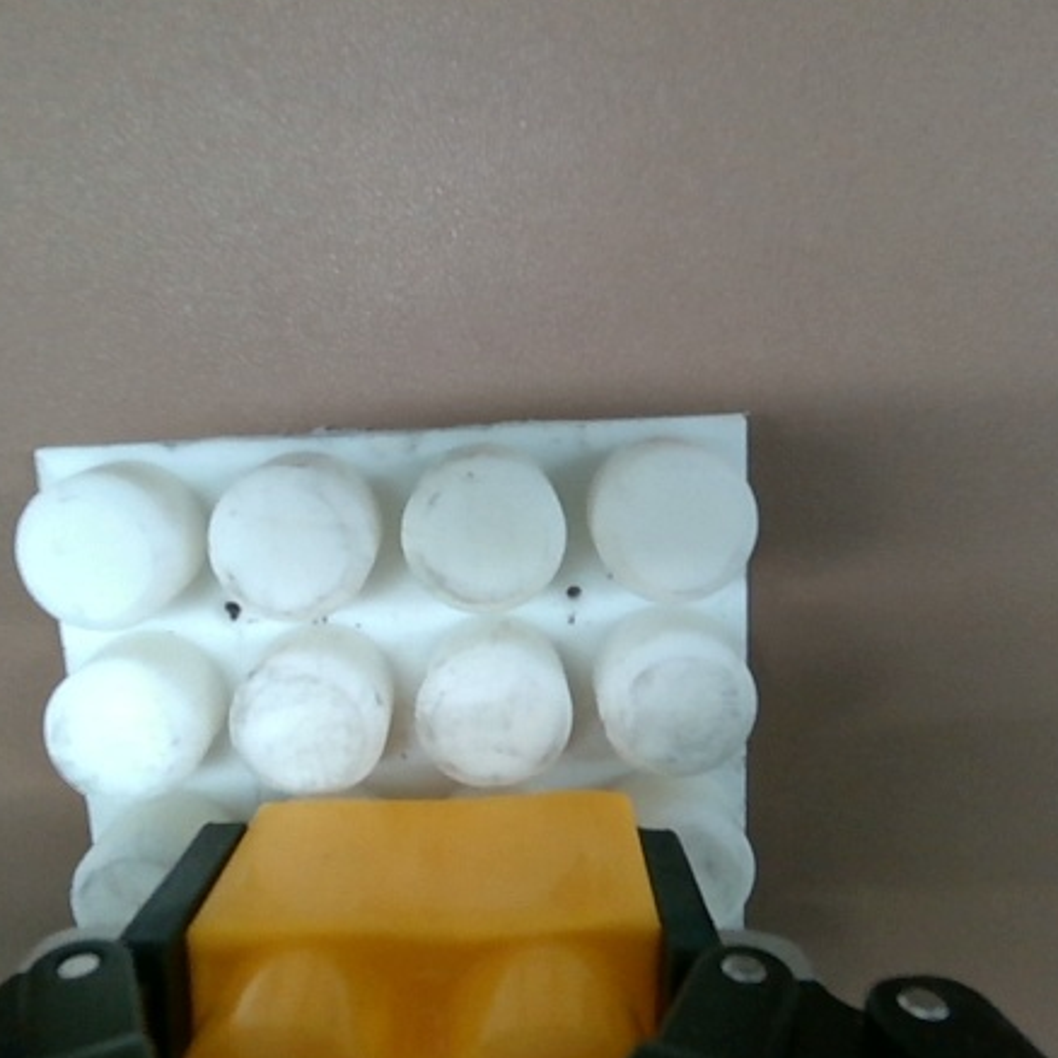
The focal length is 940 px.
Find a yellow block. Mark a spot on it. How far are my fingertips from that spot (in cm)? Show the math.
Where the fingertips would meet: pixel (439, 869), depth ≈ 16.4 cm
Yellow block: pixel (467, 940), depth ≈ 11.4 cm
Ahead = object depth - fingertip depth = 11.4 - 16.4 = -5.0 cm
Right of the fingertips ≈ 0.7 cm
Down from the fingertips ≈ -1.0 cm
Straight-line distance = sqrt(ahead^2 + right^2 + down^2) = sqrt((-5.0)^2 + 0.7^2 + (-1.0)^2) = 5.1 cm
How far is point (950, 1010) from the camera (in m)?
0.100
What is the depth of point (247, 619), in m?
0.176
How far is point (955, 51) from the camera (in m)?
0.164
